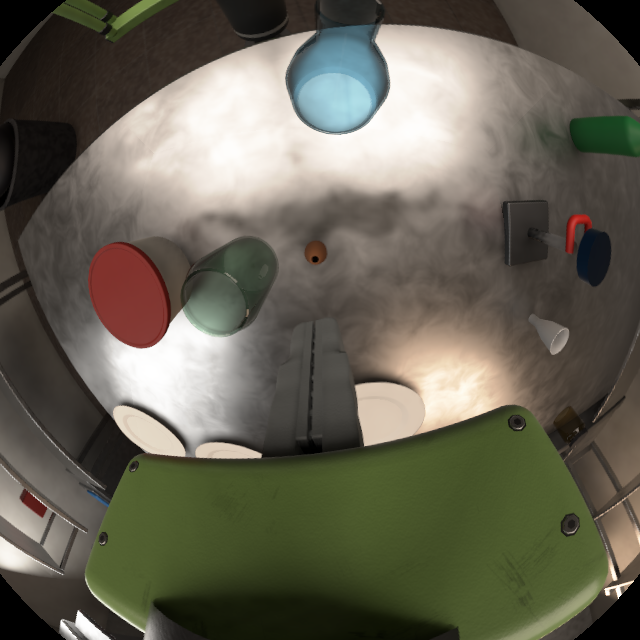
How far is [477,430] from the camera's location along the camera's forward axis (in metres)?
0.038

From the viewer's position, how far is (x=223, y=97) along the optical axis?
0.202 metres

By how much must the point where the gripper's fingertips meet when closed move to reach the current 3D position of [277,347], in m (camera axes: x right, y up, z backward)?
(-0.065, -0.042, -0.227)

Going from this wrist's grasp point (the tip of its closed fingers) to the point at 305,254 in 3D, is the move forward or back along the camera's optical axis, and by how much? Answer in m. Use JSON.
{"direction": "forward", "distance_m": 0.138}

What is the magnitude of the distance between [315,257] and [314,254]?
4.4 cm

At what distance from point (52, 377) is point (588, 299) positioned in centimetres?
370.3

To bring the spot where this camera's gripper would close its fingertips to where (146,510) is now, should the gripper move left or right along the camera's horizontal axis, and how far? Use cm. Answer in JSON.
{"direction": "left", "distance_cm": 4.0}

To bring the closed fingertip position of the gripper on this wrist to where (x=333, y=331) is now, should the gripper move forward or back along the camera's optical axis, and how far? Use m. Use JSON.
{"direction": "back", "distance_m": 0.036}

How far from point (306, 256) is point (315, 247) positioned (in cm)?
1.5

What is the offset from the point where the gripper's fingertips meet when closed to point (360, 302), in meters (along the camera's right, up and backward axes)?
(0.056, 0.025, -0.191)

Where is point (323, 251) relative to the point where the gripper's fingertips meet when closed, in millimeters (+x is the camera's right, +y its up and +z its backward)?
(4, 80, -131)

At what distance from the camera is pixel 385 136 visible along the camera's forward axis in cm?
23.2

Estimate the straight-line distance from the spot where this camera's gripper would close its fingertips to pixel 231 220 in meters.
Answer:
0.218

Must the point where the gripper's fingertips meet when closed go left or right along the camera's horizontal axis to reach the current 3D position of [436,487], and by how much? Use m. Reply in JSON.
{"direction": "right", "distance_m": 0.020}

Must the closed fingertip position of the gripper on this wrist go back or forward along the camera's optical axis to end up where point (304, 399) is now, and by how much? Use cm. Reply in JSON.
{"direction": "back", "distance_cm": 6.9}

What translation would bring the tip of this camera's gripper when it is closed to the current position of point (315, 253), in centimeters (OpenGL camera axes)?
(-0.5, 7.3, -11.7)

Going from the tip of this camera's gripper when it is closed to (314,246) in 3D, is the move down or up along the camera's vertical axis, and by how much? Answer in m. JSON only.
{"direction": "up", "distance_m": 0.086}

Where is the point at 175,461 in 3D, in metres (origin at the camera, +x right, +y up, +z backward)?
(-0.037, -0.036, -0.048)

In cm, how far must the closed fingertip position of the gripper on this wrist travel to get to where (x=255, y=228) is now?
20.1

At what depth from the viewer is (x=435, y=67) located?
0.173 metres
